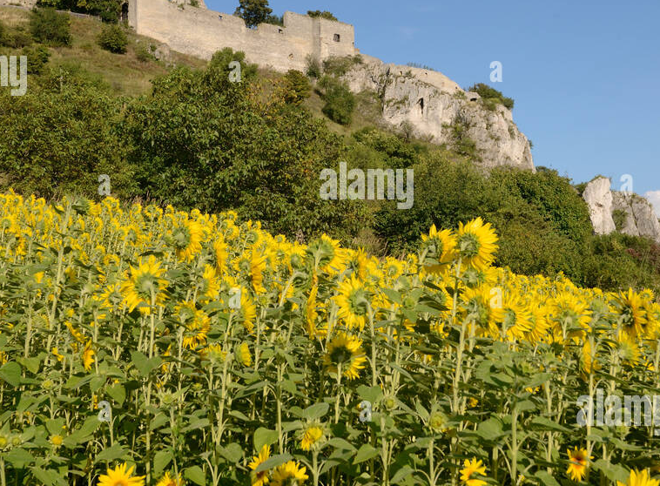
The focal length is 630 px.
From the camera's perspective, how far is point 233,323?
2.62 m

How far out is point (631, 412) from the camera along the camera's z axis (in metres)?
2.14

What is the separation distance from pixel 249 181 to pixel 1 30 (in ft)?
152

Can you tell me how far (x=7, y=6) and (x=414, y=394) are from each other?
72.4 m

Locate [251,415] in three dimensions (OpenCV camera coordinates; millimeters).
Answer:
(-295, 651, 2444)

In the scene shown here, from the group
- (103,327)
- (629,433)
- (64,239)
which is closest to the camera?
(629,433)

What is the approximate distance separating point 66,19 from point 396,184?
148ft

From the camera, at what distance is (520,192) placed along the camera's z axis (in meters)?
47.2

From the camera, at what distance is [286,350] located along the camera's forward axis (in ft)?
7.95

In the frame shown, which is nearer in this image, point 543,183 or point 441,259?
point 441,259

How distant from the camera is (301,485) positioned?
2319mm

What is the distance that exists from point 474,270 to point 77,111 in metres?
17.3

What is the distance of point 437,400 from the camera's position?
7.19 ft

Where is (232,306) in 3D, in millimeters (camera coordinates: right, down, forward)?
(-363, 238, 2431)

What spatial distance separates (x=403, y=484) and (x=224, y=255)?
1.86 m

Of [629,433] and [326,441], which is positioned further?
[629,433]

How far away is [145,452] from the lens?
2.63 metres

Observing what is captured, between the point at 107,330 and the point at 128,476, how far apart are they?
31.5 inches

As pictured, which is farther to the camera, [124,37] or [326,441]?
[124,37]

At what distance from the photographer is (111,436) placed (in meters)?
2.48

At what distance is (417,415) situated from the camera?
7.06 ft

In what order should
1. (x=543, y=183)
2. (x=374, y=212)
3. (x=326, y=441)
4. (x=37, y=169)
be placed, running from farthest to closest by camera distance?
(x=543, y=183)
(x=374, y=212)
(x=37, y=169)
(x=326, y=441)

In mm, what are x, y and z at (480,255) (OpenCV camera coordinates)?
(561, 47, 2334)
